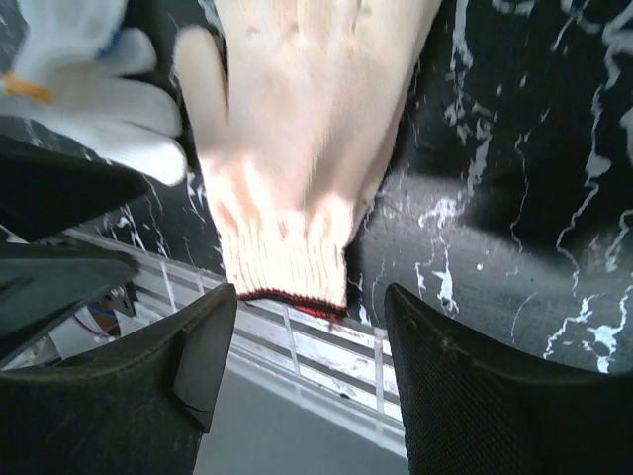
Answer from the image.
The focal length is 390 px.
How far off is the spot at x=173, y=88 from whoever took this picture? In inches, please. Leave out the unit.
9.6
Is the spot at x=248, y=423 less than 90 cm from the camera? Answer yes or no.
Yes
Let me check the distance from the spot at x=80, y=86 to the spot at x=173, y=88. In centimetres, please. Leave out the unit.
8.5
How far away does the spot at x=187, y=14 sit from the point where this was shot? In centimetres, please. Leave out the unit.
21.4
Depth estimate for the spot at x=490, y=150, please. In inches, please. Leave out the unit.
6.0
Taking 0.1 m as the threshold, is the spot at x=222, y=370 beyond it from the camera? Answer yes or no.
Yes
